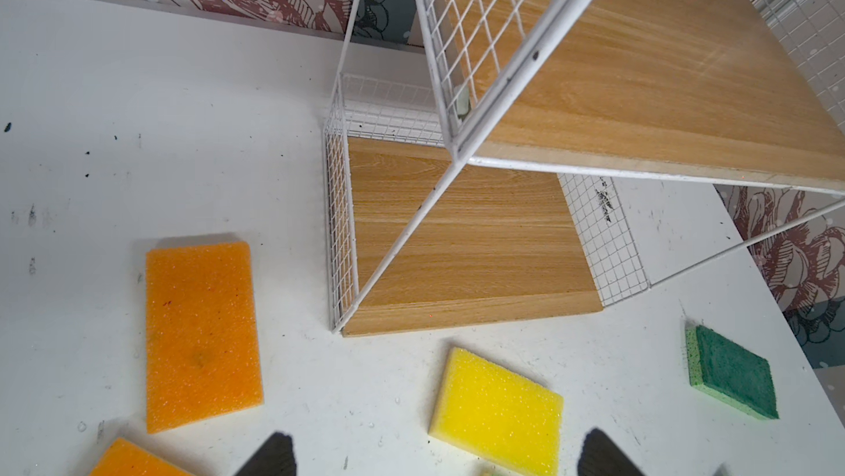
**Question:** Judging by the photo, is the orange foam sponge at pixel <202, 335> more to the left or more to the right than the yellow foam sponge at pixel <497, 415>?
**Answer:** left

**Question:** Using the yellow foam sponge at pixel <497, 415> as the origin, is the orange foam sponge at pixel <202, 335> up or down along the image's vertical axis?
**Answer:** up

